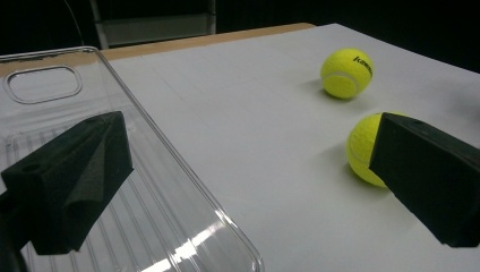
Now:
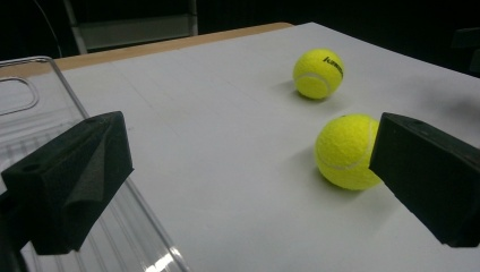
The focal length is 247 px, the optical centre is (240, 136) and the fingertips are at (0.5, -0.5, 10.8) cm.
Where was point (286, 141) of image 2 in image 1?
[315, 137]
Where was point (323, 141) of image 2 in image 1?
[357, 137]
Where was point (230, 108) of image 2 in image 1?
[258, 103]
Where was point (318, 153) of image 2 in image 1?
[351, 149]
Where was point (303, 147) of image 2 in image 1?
[333, 144]
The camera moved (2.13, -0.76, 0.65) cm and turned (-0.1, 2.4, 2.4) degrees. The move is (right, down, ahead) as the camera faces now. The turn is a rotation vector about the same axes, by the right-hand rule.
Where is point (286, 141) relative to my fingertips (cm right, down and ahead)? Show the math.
Match in image 1: (315, 137)
Lens distortion: small
Corrected for the turn = (315, 137) rotated by (0.1, -2.4, -2.4) degrees = (304, 134)
Shift in x = 304 - 286 = 18 px
Pixels from centre = 304 - 240 = 64 px
Depth = (focal length * move right - pixels from centre * move ahead) / shift = (247 * 2.13 - 64 * 0.65) / 18 = (526.11 - 41.6) / 18 = 484.51 / 18 = 26.9 cm
Right of the camera = (x - centre x) * depth / focal length = (286 - 240) * 26.9 / 247 = 5.0 cm
Down from the camera = (y - centre y) * depth / focal length = (141 - 136) * 26.9 / 247 = 0.5 cm
Offset = (right, down, depth) - fingertips = (5.0, 0.5, 26.9) - (0.5, -0.5, 10.8) = (4.5, 1.0, 16.1) cm
If I closed now, would that point be between the fingertips? no
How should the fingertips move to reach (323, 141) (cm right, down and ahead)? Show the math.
Match in image 1: (357, 137)
Lens distortion: small
Corrected for the turn = (357, 137) rotated by (0.1, -2.4, -2.4) degrees = (345, 132)
Shift in x = 345 - 323 = 22 px
Pixels from centre = 345 - 240 = 105 px
Depth = (focal length * move right - pixels from centre * move ahead) / shift = (247 * 2.13 - 105 * 0.65) / 22 = (526.11 - 68.25) / 22 = 457.86 / 22 = 20.8 cm
Right of the camera = (x - centre x) * depth / focal length = (323 - 240) * 20.8 / 247 = 7.0 cm
Down from the camera = (y - centre y) * depth / focal length = (141 - 136) * 20.8 / 247 = 0.4 cm
Offset = (right, down, depth) - fingertips = (7.0, 0.4, 20.8) - (0.5, -0.5, 10.8) = (6.5, 0.9, 10.0) cm
If I closed now, would that point be between the fingertips? no
